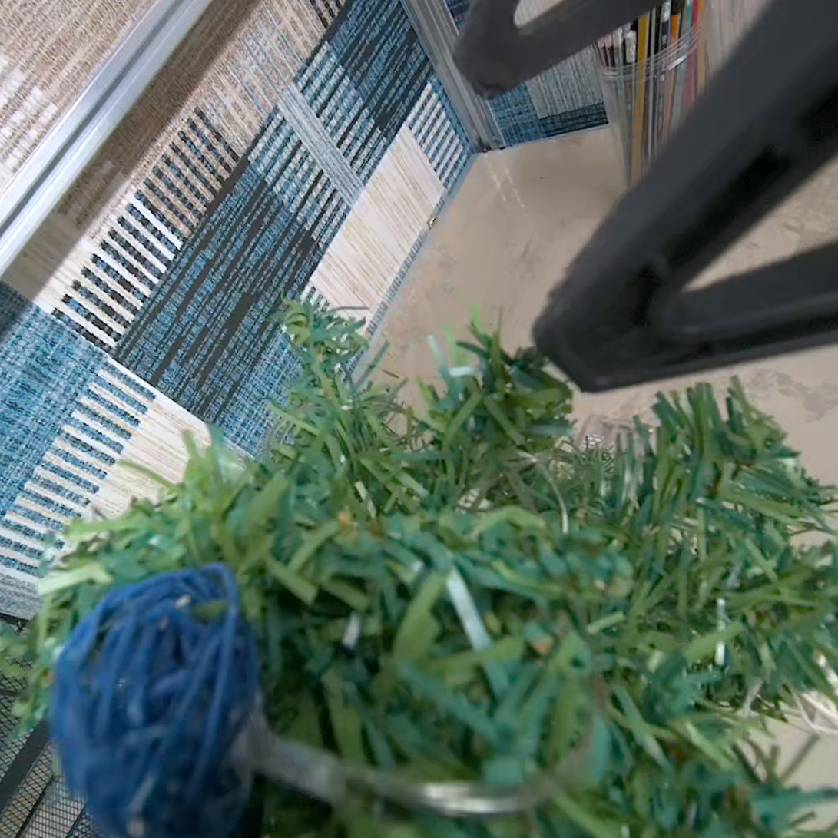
Taken left-right from the claw, the blue ball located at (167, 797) is located 2.6cm to the left.
Along the camera's viewing axis, the blue ball is 6.6cm out.
